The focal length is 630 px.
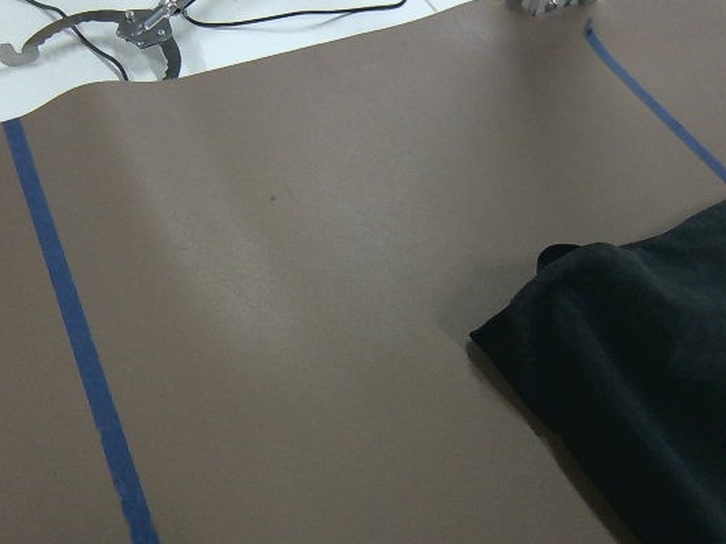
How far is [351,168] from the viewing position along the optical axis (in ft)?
1.267

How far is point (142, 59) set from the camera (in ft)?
1.879

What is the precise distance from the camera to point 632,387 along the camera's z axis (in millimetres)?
318

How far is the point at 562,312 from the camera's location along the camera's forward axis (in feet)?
1.100

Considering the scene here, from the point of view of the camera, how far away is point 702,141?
434 millimetres

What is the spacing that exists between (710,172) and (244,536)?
0.362 meters

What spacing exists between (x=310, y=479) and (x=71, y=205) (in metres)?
0.200

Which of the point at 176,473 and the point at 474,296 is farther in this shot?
the point at 474,296

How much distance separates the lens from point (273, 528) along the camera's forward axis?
0.267 m

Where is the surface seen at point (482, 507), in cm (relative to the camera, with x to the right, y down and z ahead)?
(5.3, 10.5, 28.1)

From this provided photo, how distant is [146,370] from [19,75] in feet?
1.254

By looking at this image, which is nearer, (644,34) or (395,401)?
(395,401)

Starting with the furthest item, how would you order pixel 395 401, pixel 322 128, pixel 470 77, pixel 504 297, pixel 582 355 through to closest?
pixel 470 77
pixel 322 128
pixel 504 297
pixel 582 355
pixel 395 401

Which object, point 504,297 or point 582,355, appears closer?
point 582,355

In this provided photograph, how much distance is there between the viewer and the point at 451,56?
45.4cm

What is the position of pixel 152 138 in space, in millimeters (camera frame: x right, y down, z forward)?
(-127, -80, 382)

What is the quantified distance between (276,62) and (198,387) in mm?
239

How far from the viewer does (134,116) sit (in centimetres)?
39.0

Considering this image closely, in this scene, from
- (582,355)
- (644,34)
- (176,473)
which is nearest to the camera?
(176,473)

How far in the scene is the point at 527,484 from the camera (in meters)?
0.290

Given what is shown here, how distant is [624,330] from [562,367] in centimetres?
4.0

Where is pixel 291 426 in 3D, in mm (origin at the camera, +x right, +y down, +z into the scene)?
(-33, 72, 292)

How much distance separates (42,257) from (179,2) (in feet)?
1.135
